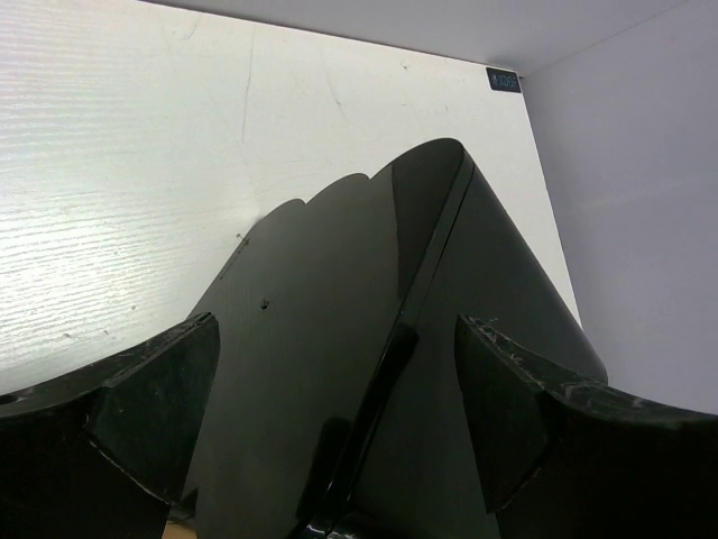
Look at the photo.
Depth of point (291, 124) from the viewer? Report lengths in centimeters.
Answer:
About 36.9 centimeters from the camera.
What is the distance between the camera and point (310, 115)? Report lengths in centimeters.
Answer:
Roughly 38.5 centimeters.
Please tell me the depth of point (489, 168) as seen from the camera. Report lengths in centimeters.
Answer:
60.1 centimeters or so.
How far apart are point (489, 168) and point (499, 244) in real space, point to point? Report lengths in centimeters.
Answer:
Approximately 43.7 centimeters.
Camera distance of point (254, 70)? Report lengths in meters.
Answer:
About 0.349 meters from the camera.
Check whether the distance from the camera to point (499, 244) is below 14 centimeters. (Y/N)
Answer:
N.
